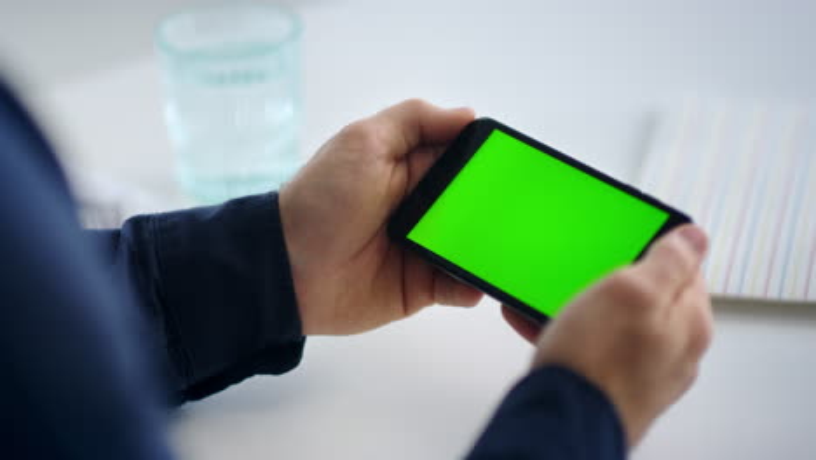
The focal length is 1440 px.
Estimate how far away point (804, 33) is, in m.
0.890
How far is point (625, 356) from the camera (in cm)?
56.1
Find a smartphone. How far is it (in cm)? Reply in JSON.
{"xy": [525, 220], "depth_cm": 67.2}
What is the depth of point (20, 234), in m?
0.442
